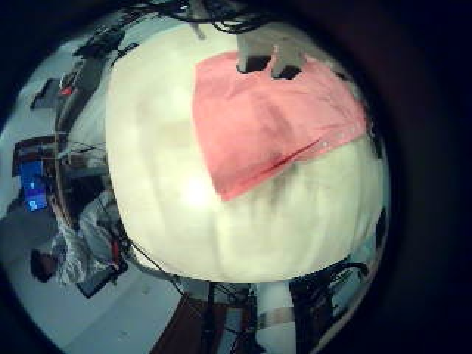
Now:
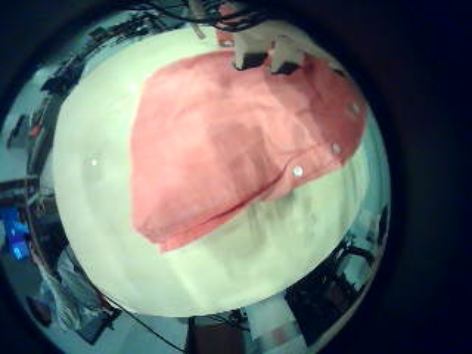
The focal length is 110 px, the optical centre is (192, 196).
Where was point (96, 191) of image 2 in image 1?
[175, 156]
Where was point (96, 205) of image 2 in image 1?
[171, 169]
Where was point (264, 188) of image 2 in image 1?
moved
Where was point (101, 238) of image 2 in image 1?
[165, 199]
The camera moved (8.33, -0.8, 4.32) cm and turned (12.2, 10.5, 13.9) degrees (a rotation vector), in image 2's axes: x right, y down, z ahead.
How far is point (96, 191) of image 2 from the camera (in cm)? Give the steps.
Same point in image 1: (175, 156)
Lens distortion: too large to triangulate
Depth by eye ≈ 14.7 cm
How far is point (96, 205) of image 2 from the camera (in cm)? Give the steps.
Same point in image 1: (171, 169)
Lens distortion: too large to triangulate
Depth by eye ≈ 15.0 cm
